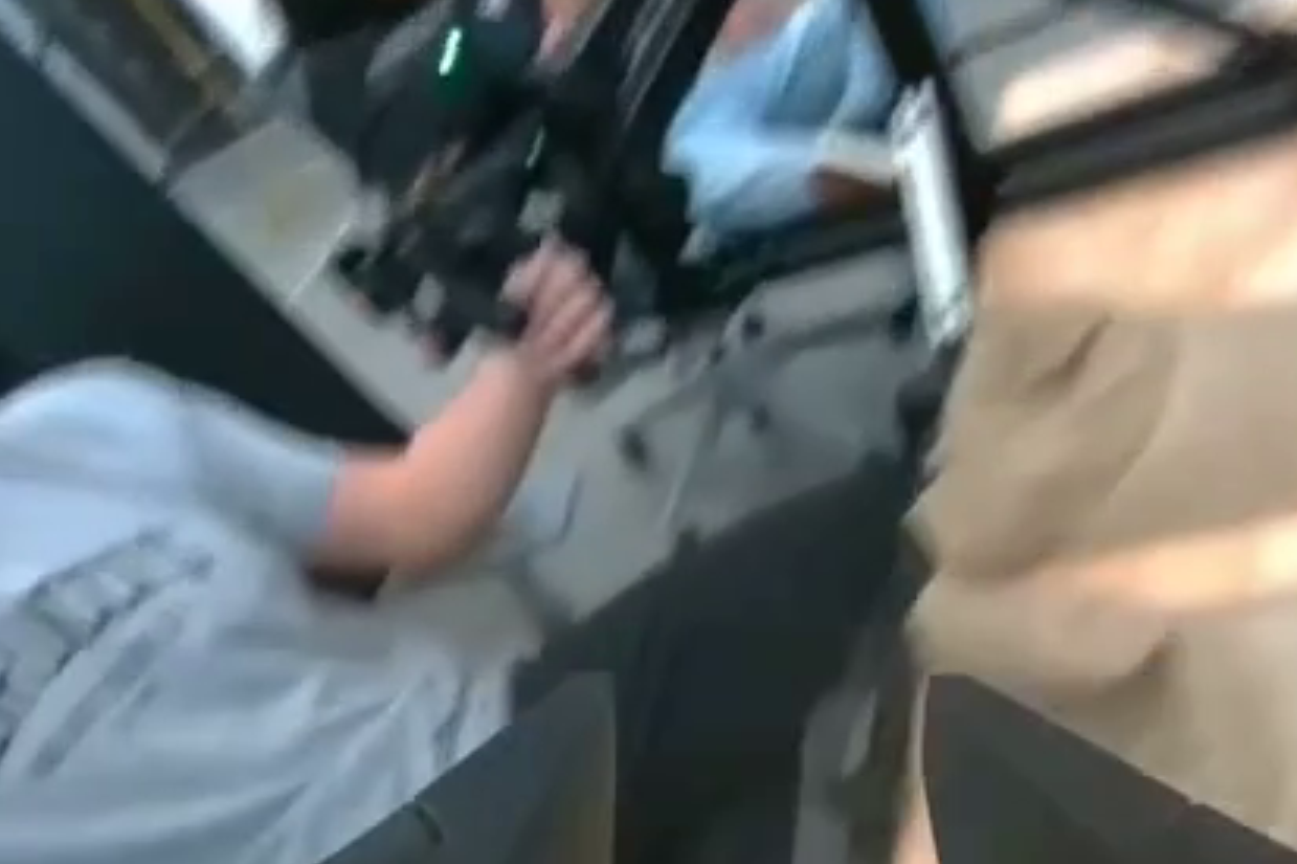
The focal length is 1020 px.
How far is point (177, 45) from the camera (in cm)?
430.7
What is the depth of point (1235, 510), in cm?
46.6
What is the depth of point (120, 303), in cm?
177.7
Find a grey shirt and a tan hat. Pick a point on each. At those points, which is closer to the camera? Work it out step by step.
Grey shirt: pixel (58, 730), depth ≈ 73.1 cm
Tan hat: pixel (1141, 425), depth ≈ 47.4 cm
Depths: 47.4 < 73.1
Answer: tan hat
